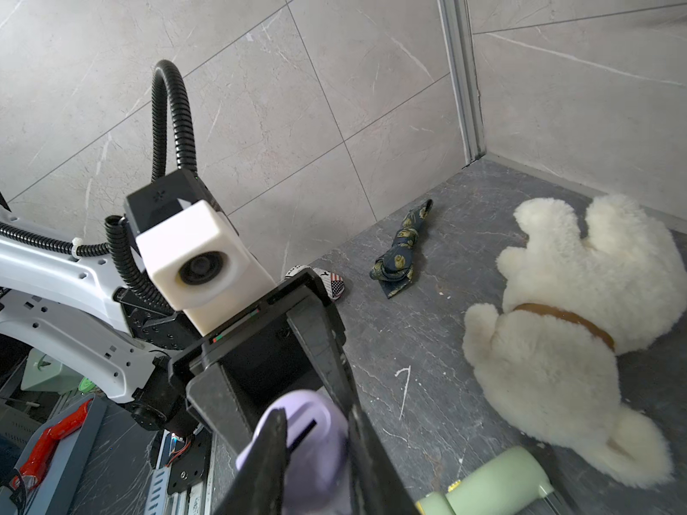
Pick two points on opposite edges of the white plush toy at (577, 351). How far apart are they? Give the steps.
Physical size ≈ 23.2 cm
Edges: (557, 444), (612, 195)
Size in pixels = √((612 − 557)² + (444 − 195)²) = 255 px
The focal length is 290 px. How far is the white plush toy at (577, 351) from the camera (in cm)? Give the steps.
Depth = focal length × physical size ÷ size in pixels = 290 × 23.2 ÷ 255 = 26.4 cm
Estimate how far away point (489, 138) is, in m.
0.662
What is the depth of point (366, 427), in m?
0.085
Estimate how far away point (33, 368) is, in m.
0.752
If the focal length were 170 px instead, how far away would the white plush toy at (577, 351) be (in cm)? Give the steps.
Depth = focal length × physical size ÷ size in pixels = 170 × 23.2 ÷ 255 = 15.5 cm
